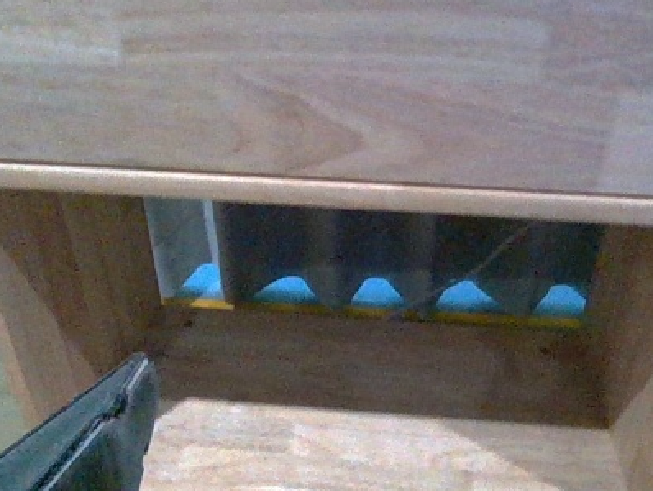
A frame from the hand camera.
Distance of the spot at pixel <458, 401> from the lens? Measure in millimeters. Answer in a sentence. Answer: The spot at pixel <458, 401> lies at roughly 777mm from the camera.
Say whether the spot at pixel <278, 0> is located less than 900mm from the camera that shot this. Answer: yes
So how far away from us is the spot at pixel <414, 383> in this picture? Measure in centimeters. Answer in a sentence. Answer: In this image, the depth of the spot at pixel <414, 383> is roughly 81.1cm.
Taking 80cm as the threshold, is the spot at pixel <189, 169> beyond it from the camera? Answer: no
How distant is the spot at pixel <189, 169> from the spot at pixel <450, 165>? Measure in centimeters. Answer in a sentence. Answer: The real-world distance between the spot at pixel <450, 165> and the spot at pixel <189, 169> is approximately 17.2cm.
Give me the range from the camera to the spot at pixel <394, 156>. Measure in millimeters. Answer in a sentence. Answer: The spot at pixel <394, 156> has a depth from the camera of 415mm.
